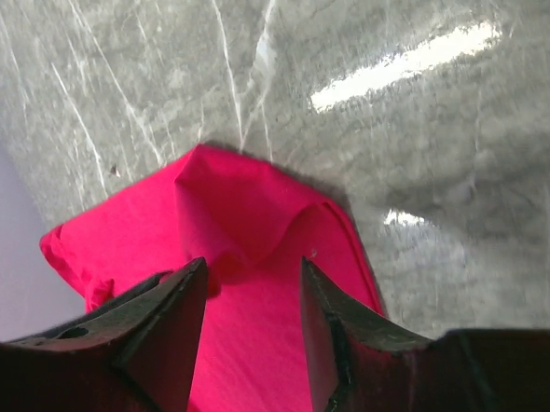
1. How far forward is the fabric @ 221,205, measured from the fingertips along where the gripper points? A rough figure will do.
0.06m
2. Side offset from my fingertips to the fabric @ 221,205? A rough figure will do.
0.02m left
